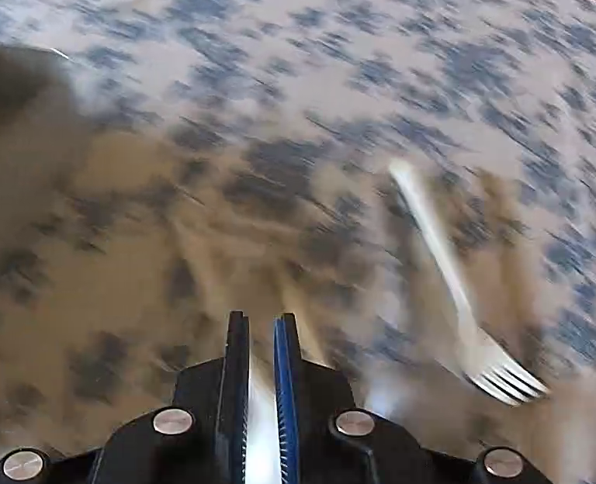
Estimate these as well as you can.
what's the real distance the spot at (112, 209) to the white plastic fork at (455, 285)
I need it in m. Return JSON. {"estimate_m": 0.183}
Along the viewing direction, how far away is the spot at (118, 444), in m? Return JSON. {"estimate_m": 0.070}
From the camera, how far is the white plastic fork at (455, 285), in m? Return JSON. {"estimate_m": 0.231}
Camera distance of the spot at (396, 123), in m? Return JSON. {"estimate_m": 0.296}
